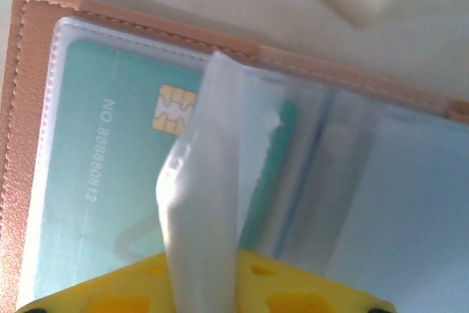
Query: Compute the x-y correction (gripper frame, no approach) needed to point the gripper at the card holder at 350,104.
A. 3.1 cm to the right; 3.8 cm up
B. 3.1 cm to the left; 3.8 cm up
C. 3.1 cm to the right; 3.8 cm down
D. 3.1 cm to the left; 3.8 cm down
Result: A.
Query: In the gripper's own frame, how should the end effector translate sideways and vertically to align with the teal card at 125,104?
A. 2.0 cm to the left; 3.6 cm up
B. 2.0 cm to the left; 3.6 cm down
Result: A.
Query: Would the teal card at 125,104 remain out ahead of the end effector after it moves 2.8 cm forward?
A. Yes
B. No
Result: B.
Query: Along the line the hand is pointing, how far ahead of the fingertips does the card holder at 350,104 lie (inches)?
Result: 0.4 in
